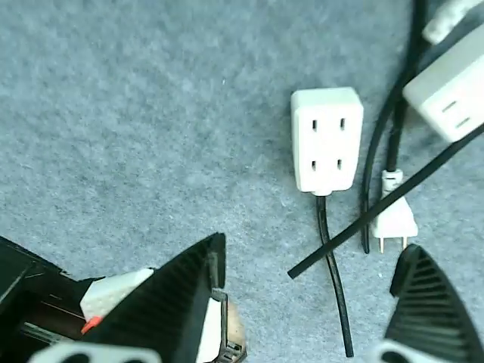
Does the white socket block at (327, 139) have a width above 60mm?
No.

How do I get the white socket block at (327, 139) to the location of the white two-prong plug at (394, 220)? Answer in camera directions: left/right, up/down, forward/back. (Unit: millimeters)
44mm to the right / 40mm down / 32mm forward.

